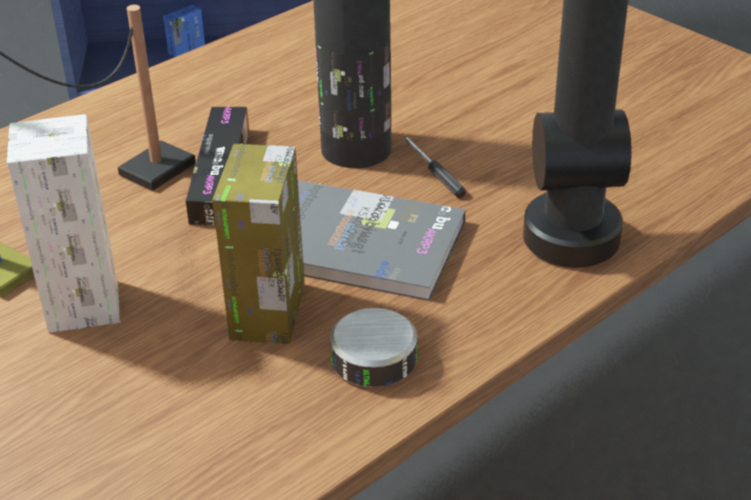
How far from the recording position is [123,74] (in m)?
2.496

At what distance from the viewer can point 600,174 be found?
1.256m

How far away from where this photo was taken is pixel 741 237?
257.6 cm

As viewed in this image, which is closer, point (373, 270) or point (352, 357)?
point (352, 357)

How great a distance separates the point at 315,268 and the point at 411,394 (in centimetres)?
20.5

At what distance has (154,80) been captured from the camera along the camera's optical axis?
1.655 meters

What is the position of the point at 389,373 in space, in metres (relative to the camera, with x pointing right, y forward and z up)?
(0.013, 1.163, -0.117)

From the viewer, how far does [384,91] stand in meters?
1.433

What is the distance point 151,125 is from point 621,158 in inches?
21.69

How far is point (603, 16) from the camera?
1.155 meters

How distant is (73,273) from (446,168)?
0.483 meters

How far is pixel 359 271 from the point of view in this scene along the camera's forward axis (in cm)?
128.9

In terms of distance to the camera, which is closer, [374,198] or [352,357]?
[352,357]

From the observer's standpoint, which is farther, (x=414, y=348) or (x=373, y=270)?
(x=373, y=270)

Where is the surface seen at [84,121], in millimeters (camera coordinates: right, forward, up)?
(-280, 1174, 124)

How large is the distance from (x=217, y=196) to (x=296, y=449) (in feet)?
0.802

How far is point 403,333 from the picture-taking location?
3.886ft
